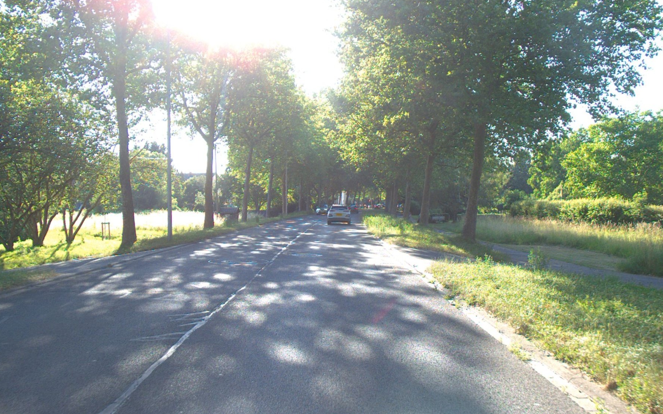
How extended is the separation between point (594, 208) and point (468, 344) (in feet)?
141

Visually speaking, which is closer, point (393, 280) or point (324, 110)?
point (393, 280)

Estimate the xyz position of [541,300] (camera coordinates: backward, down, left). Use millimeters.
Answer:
(-8294, 1237, -2915)

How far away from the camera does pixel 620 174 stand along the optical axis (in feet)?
160

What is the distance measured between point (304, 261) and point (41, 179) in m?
22.7

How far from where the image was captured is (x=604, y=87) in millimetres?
24013

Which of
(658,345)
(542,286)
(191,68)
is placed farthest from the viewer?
(191,68)

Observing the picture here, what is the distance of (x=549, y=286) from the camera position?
9557 mm

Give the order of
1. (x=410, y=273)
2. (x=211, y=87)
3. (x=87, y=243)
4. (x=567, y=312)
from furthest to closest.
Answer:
(x=87, y=243) → (x=211, y=87) → (x=410, y=273) → (x=567, y=312)

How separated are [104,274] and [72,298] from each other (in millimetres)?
3448

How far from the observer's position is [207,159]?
121 ft

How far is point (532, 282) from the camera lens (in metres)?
10.2

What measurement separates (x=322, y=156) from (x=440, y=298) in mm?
64815

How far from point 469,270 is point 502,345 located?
19.4ft

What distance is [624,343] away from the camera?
5970mm

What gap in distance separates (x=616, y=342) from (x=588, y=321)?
109 centimetres

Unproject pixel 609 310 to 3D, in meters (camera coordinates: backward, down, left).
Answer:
(-7.61, 1.26, -3.55)

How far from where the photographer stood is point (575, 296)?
8.65 metres

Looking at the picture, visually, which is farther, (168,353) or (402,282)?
(402,282)

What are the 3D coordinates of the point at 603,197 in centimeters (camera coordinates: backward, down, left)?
(-4533, -67, -2070)

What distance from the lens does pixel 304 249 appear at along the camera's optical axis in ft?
68.4

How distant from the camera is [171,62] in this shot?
23.3 meters

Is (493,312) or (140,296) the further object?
(140,296)
